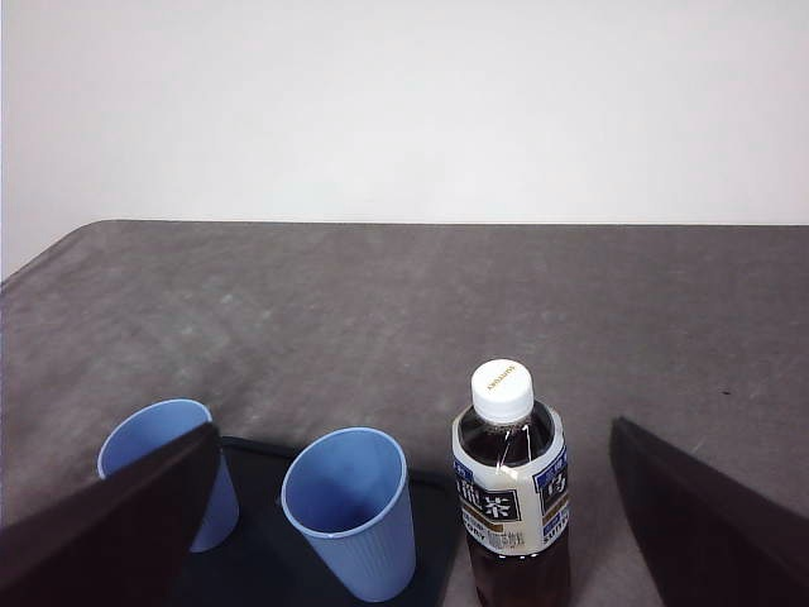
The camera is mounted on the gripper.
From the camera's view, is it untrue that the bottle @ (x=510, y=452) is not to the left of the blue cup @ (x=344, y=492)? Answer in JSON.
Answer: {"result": "no"}
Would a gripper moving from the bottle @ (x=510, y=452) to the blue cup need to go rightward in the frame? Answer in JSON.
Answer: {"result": "no"}
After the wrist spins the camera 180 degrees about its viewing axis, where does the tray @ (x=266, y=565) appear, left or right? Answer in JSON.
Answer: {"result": "right"}
